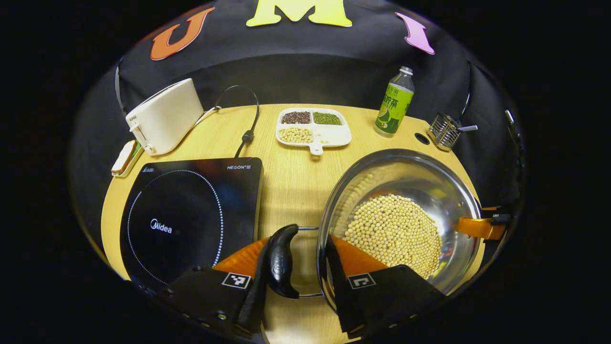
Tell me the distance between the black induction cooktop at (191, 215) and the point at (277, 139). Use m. 0.217 m
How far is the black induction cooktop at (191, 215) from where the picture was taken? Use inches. 5.2 in
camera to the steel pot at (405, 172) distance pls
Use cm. 18.4 cm
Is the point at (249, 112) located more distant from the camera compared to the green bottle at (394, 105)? Yes
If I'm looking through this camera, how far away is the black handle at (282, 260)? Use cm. 9.5 cm
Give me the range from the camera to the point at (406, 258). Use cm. 14.0 cm
